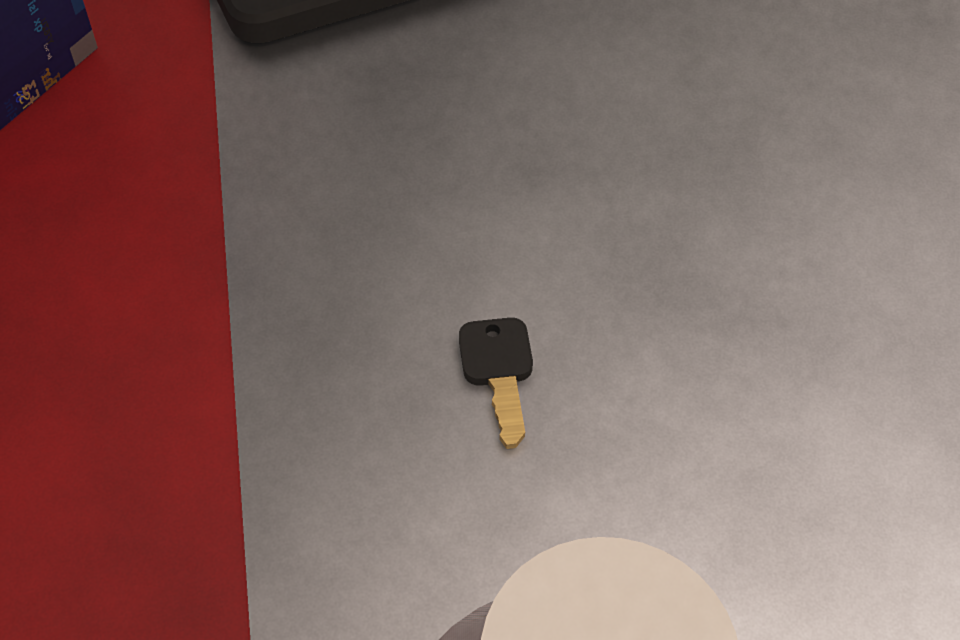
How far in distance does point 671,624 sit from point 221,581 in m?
0.180

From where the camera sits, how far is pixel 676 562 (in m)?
0.157

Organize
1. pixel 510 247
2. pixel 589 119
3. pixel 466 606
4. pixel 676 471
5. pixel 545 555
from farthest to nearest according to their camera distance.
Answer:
pixel 589 119, pixel 510 247, pixel 676 471, pixel 466 606, pixel 545 555

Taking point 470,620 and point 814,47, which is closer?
point 470,620

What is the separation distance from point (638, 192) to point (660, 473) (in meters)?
0.092

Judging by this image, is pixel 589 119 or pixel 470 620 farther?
pixel 589 119

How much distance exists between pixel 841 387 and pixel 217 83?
0.206 metres

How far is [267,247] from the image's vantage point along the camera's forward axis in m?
0.366

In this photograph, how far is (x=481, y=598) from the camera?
30.7 centimetres

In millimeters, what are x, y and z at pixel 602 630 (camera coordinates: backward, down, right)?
(-152, 36, 14)

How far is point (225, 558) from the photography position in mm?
313

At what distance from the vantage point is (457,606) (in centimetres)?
30.6

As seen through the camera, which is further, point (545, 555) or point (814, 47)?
point (814, 47)

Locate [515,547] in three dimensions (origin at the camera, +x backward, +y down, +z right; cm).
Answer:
(-31.5, 5.5, 0.9)

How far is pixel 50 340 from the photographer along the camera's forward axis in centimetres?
34.8

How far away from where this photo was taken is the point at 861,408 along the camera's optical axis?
0.338 m

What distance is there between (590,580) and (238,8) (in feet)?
0.963

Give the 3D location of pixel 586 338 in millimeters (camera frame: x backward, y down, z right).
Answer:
(-350, 5, 28)

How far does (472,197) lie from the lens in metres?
0.377

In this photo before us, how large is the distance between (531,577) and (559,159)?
0.801 feet

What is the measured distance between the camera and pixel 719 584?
0.310 metres

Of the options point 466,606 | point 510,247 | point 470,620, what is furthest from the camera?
point 510,247

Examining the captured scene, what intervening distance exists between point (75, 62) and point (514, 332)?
0.169 meters
